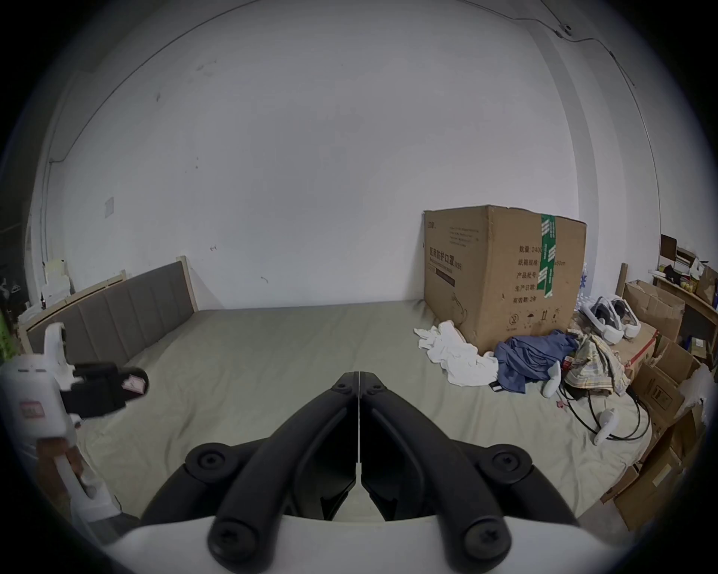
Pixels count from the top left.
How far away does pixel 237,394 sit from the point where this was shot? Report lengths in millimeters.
That's 512 millimeters.

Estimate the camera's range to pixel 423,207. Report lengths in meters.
Maybe 1.065 meters.

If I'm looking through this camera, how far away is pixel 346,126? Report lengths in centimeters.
92.1 centimeters or so.

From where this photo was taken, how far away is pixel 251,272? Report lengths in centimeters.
Depth: 116.0 centimeters.

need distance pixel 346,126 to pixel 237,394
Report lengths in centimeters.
~127.7 centimeters

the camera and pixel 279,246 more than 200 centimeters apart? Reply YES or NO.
NO.

